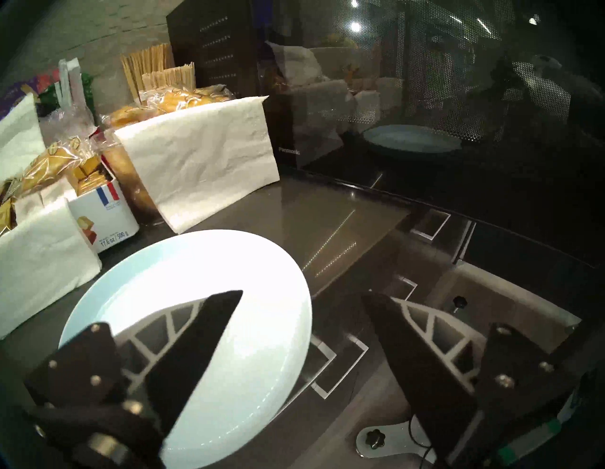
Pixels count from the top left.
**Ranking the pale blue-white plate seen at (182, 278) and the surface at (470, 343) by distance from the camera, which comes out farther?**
pale blue-white plate seen at (182, 278)

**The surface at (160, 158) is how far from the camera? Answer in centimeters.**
21.3

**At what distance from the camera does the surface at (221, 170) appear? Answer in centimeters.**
27.4

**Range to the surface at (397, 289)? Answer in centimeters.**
43.7

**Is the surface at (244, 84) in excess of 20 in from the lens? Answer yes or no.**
No.

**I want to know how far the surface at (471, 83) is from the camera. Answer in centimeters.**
16.3

